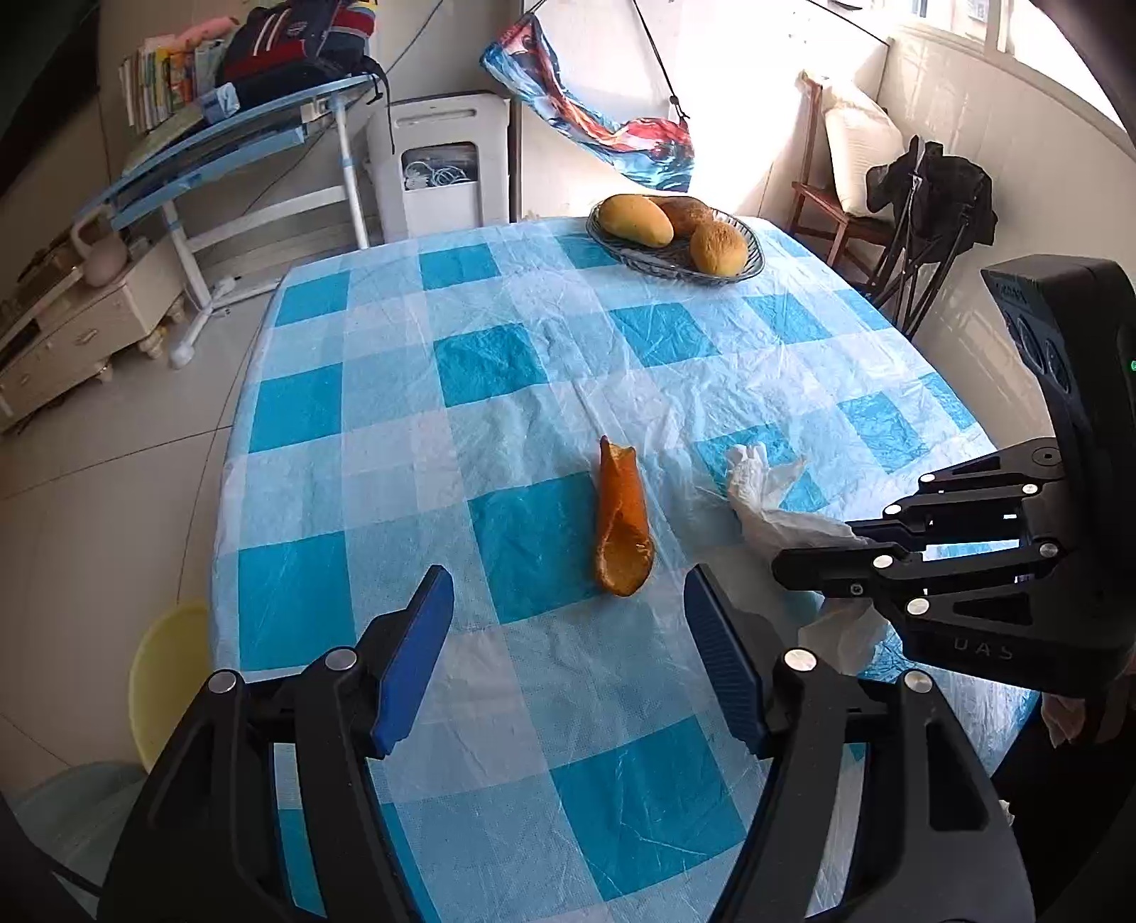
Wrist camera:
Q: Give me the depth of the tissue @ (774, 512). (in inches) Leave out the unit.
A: 6.3
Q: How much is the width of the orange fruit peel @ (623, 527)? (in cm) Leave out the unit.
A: 1.9
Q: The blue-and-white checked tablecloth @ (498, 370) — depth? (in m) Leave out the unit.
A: 0.230
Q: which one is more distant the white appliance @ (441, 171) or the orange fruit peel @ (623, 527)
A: white appliance
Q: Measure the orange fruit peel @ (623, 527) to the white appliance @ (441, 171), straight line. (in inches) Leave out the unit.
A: 45.3
